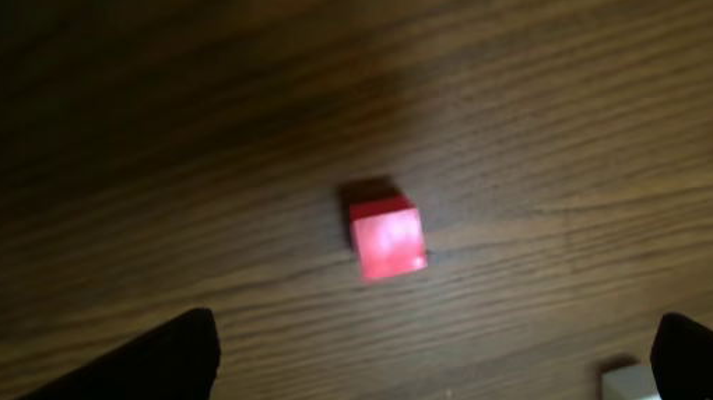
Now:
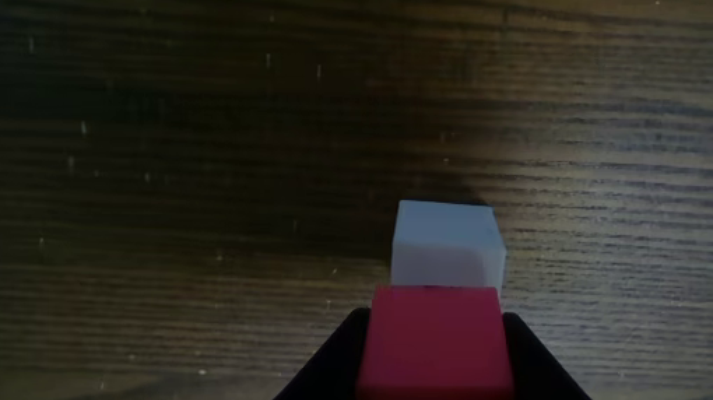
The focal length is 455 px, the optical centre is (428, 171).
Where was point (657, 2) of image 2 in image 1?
[698, 251]
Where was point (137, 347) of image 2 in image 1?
out of view
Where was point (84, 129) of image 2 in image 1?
[453, 391]
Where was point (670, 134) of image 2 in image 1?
out of view
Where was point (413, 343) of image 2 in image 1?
out of view
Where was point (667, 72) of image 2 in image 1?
[708, 278]
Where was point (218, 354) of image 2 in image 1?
out of view
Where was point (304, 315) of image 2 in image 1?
out of view
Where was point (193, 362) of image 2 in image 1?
out of view
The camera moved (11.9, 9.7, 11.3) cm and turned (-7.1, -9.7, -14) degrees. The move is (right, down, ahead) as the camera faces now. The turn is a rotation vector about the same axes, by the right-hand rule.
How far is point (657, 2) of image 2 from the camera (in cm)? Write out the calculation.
Match in image 1: (698, 251)
Lens distortion: small
With the camera's turn undone = (698, 251) rotated by (7.1, 9.7, 14) degrees = (781, 279)
Shift in y = 279 - 2 = 277 px
Pixels from centre = 279 - 171 = 108 px
Depth = (focal length · move down - pixels from centre · move ahead) / shift = (455 · 9.7 - 108 · 11.3) / 277 = (4413.5 - 1220.4) / 277 = 3193.1 / 277 = 11.5 cm
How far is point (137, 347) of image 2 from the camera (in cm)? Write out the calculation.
Match in image 1: out of view, so can't triangulate
Depth by eye ≈ 13.9 cm
